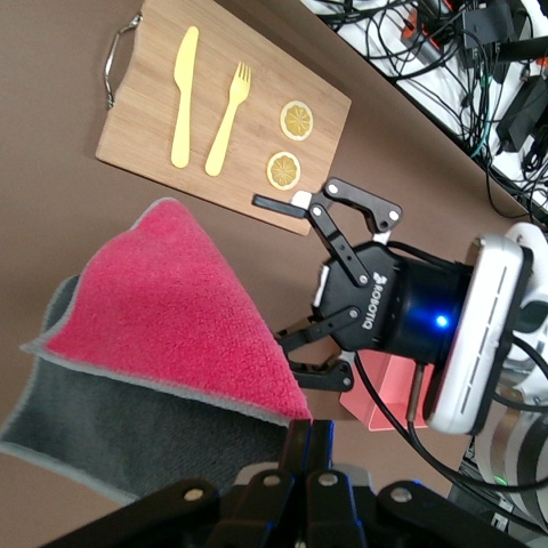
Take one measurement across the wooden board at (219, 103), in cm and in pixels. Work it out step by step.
True size: about 33.9 cm
Endpoints: (127, 70), (336, 147)
Size in the image = sqrt((336 - 127)^2 + (147 - 70)^2) = 223 px
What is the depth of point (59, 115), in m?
0.500
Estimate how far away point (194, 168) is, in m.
0.610
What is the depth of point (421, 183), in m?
0.940
